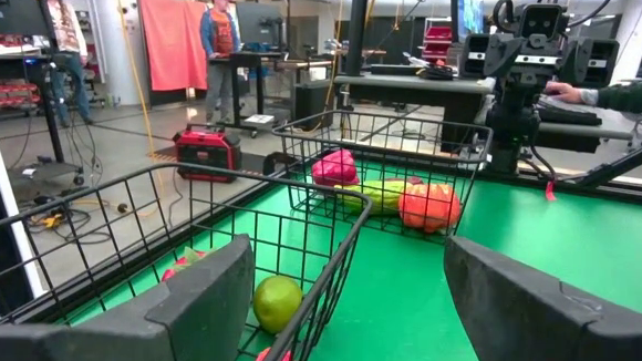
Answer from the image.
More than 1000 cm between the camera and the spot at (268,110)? no
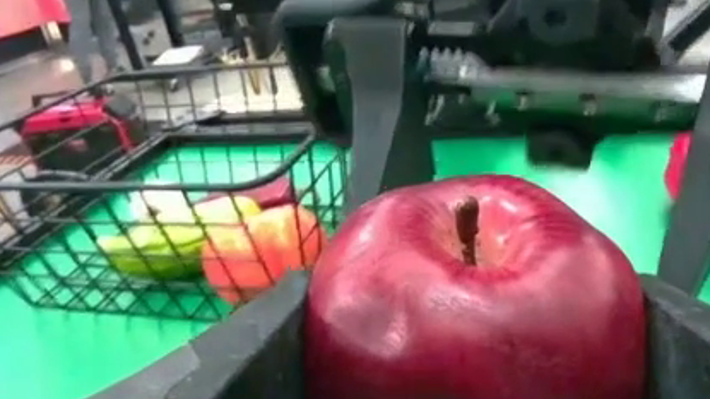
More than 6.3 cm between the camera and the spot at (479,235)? yes
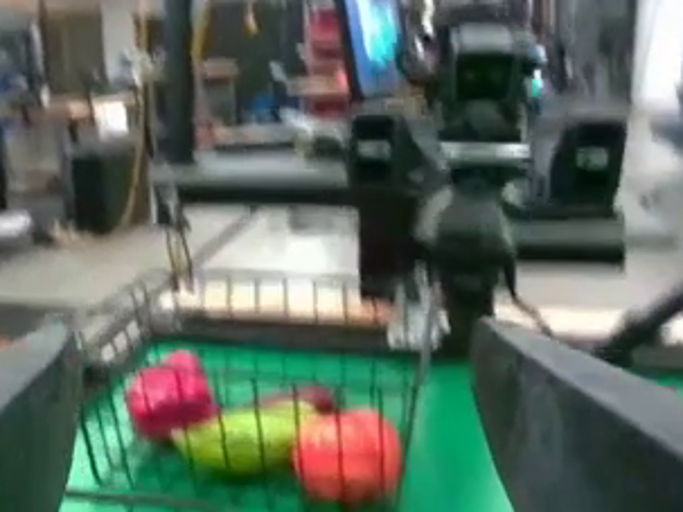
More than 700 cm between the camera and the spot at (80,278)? no
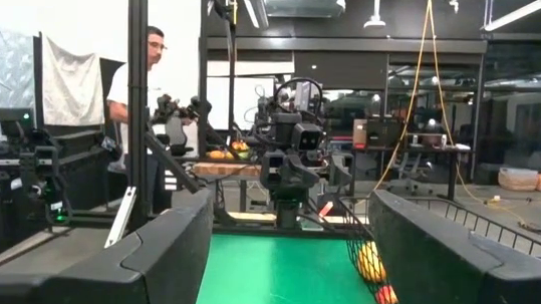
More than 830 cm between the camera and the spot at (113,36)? no
